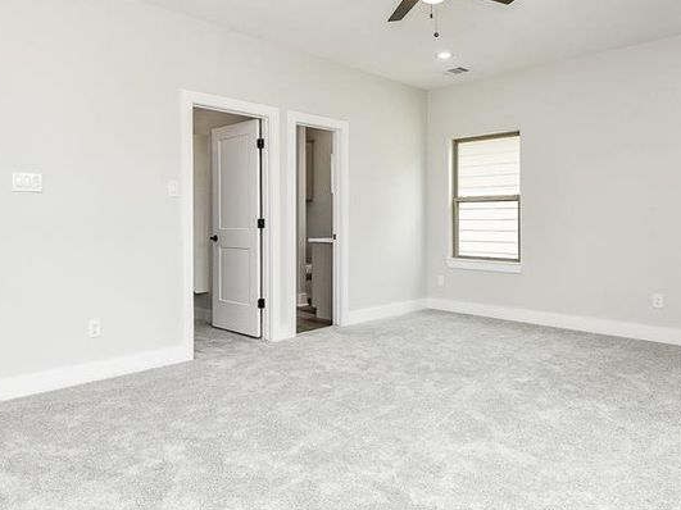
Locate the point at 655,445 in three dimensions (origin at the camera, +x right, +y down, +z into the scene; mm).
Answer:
(1549, 924, 2709)

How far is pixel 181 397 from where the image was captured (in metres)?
3.35

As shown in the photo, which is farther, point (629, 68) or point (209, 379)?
point (629, 68)

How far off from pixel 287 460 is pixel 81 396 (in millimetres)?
1623

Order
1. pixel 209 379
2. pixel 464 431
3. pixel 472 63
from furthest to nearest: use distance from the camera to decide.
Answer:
pixel 472 63, pixel 209 379, pixel 464 431

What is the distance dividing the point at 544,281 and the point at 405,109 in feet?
8.23

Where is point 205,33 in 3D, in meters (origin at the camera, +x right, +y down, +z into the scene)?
(-1.11, -1.82, 4.17)

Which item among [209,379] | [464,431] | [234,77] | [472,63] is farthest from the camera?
[472,63]

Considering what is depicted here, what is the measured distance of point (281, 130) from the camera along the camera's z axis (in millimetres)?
4833

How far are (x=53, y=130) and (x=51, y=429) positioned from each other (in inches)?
73.6

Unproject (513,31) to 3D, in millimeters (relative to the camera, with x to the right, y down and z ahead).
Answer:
(1485, -1930, 4402)

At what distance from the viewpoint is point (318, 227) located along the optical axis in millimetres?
7177

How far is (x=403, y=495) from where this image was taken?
2212mm

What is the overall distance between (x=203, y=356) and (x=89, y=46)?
2.48m

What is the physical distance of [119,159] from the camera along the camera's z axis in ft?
12.3

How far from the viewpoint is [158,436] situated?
2.77 m

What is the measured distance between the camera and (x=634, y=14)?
4097 millimetres

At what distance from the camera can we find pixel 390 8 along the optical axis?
387 cm

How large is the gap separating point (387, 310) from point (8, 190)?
4.00m

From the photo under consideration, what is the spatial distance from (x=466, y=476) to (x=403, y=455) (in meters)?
0.31

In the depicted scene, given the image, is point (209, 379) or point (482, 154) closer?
point (209, 379)

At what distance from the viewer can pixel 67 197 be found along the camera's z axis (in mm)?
3500

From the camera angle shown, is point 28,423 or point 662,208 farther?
point 662,208
